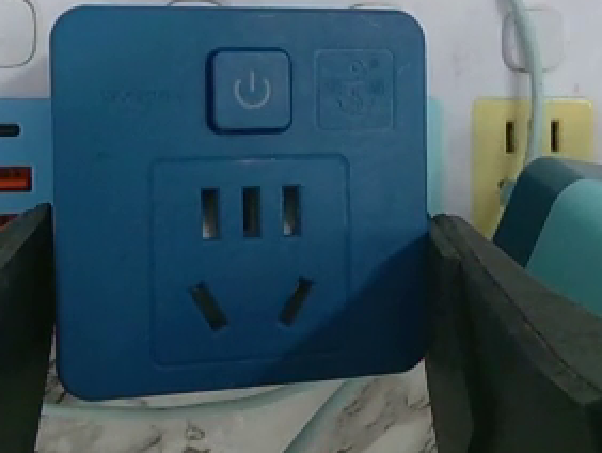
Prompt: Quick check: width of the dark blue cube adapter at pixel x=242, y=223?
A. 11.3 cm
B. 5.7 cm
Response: B. 5.7 cm

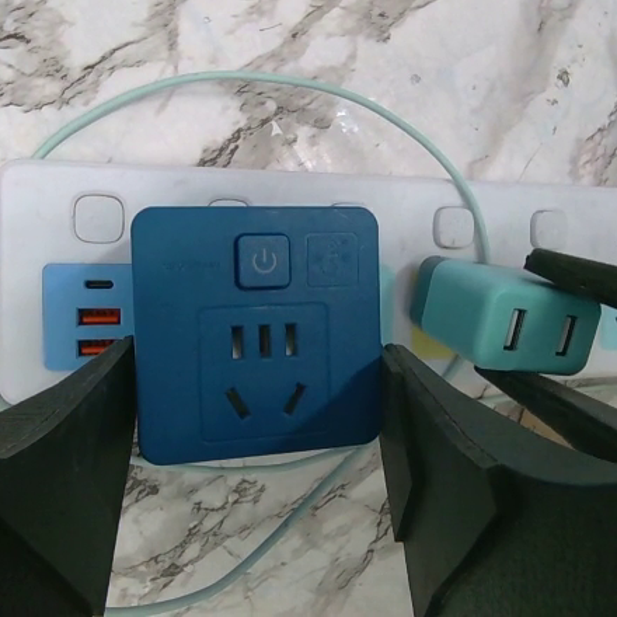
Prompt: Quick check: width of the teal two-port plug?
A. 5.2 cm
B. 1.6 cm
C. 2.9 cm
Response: C. 2.9 cm

